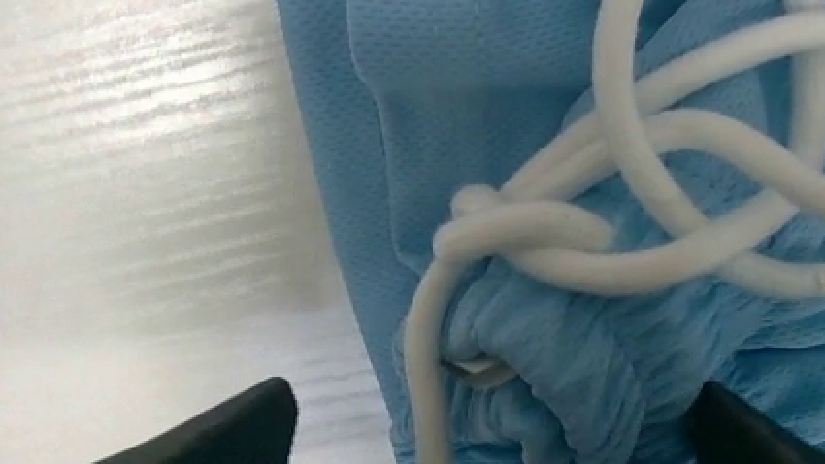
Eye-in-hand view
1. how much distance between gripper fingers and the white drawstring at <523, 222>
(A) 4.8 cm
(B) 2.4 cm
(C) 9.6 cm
A
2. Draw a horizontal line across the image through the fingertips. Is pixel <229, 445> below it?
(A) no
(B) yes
B
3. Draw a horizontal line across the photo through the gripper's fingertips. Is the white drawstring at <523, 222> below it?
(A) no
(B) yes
A
